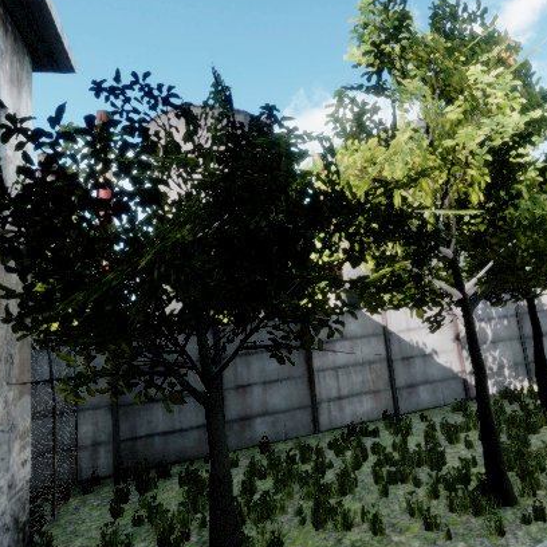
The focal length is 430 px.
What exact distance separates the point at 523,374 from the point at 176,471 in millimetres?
12742

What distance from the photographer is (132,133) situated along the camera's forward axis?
248 inches

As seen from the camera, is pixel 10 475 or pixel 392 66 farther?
pixel 392 66

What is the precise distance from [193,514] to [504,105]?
9.64m

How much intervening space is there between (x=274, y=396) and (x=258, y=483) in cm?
353

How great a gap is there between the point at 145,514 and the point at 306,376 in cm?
595

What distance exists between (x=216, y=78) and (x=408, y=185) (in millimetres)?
3328

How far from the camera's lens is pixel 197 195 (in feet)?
31.9

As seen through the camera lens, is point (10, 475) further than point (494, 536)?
Yes

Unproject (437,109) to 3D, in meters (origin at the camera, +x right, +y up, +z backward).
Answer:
(2.94, 2.93, -7.07)

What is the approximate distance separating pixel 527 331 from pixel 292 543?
43.1 ft

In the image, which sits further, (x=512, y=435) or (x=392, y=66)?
(x=512, y=435)

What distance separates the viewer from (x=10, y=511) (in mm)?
7885

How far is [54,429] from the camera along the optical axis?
36.0ft

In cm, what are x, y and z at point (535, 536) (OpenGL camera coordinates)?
(403, -399, -641)

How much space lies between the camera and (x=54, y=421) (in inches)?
433

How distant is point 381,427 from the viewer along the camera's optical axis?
13804mm

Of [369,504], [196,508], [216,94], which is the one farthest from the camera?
[196,508]

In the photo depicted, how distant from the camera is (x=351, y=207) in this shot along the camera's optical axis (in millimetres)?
5531

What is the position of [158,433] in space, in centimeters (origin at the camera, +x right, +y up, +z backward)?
(-315, -453, -1343)

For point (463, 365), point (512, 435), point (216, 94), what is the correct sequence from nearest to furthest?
point (216, 94) → point (512, 435) → point (463, 365)

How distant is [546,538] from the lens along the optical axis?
6.32 metres

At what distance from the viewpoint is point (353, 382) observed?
14.6 metres
